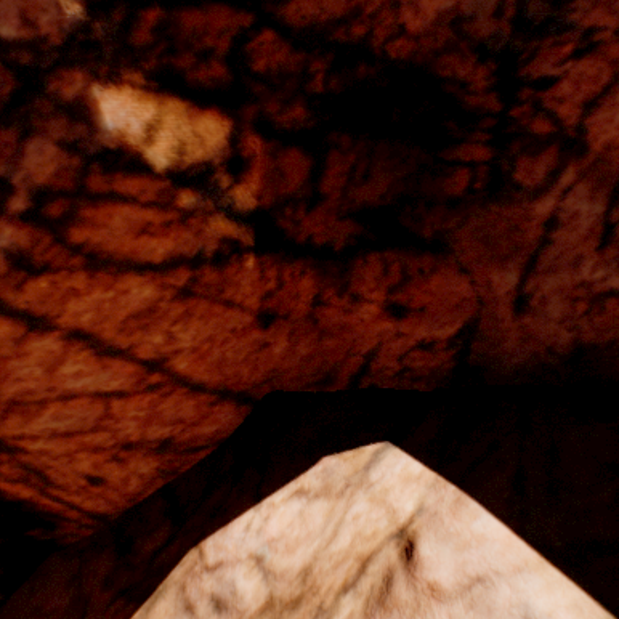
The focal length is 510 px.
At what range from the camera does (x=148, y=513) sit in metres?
5.46

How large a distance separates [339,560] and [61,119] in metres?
3.57

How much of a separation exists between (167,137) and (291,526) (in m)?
3.15

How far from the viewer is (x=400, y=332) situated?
4.75m

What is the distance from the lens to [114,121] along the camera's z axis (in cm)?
358

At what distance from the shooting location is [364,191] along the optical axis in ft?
15.5

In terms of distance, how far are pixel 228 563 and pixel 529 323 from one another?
3.24 metres

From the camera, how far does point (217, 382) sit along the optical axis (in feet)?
15.7

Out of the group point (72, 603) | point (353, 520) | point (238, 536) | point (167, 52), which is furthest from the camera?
point (72, 603)

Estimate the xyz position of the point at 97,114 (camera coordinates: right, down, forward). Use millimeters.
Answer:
(-1378, -1310, 3558)

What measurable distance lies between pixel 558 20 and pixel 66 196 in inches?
157

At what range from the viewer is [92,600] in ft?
17.2

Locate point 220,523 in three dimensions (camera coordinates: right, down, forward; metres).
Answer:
(-0.73, 1.85, 4.83)

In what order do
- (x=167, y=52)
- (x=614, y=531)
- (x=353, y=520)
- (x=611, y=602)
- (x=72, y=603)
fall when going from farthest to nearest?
1. (x=72, y=603)
2. (x=353, y=520)
3. (x=167, y=52)
4. (x=614, y=531)
5. (x=611, y=602)

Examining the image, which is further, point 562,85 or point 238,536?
point 238,536

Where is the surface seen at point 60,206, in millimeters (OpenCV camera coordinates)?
(-1669, -731, 3759)

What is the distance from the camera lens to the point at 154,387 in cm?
466

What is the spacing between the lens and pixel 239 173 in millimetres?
4041

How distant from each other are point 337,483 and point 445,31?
3.80 metres

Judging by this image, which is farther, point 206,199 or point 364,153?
point 364,153

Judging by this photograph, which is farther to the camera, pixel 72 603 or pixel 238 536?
pixel 72 603

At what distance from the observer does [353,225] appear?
4757 millimetres

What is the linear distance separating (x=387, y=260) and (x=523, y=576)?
8.89 ft
